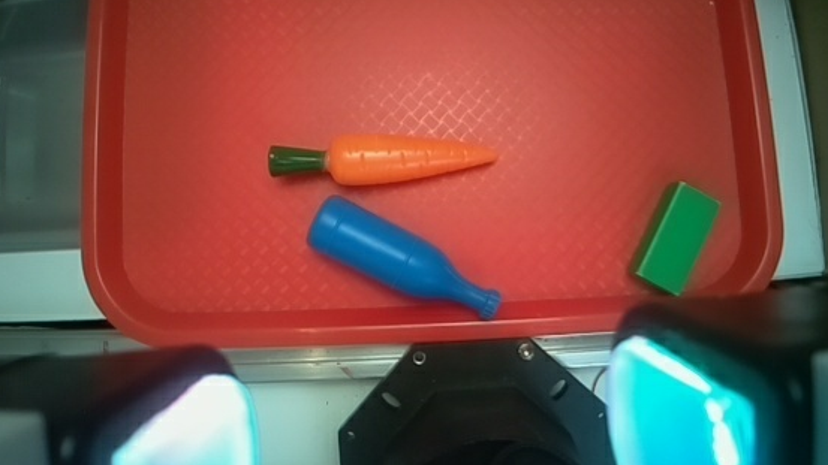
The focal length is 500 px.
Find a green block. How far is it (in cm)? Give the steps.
Pixel: (676, 238)
Edges: (654, 285), (700, 190)
Size in the image = sqrt((700 - 654)^2 + (285 - 190)^2) = 106 px
Physical size: about 6.4 cm
Depth = focal length * physical size / size in the image = 500 * 6.4 / 106 = 30.2 cm
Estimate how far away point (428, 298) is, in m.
0.282
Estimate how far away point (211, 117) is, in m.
0.307
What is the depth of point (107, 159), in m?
0.296
